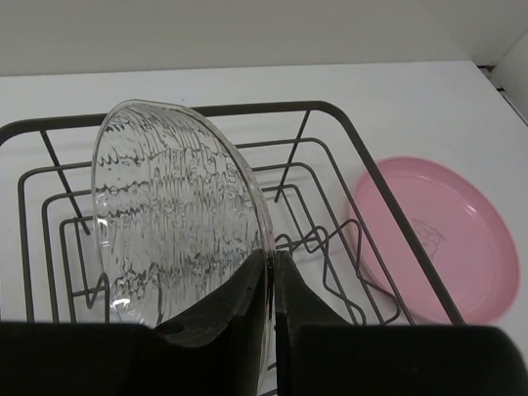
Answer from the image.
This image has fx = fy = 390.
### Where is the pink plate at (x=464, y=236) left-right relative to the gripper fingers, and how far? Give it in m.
Roughly 0.209m right for the pink plate at (x=464, y=236).

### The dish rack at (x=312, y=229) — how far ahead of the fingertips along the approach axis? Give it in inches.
5.9in from the fingertips.

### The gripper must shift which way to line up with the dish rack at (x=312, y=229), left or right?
Right.

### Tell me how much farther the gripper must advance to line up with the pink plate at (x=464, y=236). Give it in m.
Around 0.178m forward.

